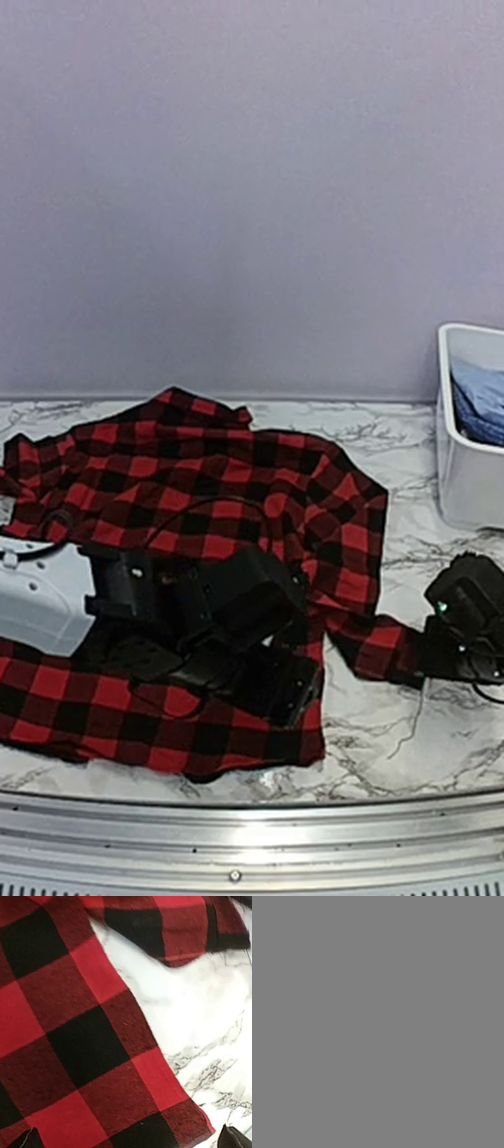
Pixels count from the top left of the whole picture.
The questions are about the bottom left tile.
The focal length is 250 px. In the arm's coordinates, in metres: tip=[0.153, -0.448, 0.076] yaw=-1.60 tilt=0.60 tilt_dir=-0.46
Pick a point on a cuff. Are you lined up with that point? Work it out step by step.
Cuff: at (198, 920)
Where the gripper would land, going straight down: (104, 1108)
Gap right in the picture ≈ 0.068 m
Gap up in the picture ≈ 0.129 m
Picture right, in the arm's axes = (cos(yaw), sin(yaw)) = (cos(-1.60), sin(-1.60)) = (-0.029, -1.000)
Picture up, in the arm's axes = (-sin(yaw), cos(yaw)) = (1.000, -0.029)
Move = gap right * picture right + gap up * picture up = 0.068 * (-0.029, -1.000) + 0.129 * (1.000, -0.029) = (0.127, -0.072) m
New position = tip + move = (0.153, -0.448) + (0.127, -0.072) = (0.280, -0.520) m
Length of the move = sqrt(0.127^2 + (-0.072)^2) = 0.146 m
Lined up (within 0.02 m)? 0.146 >= 0.02, so no
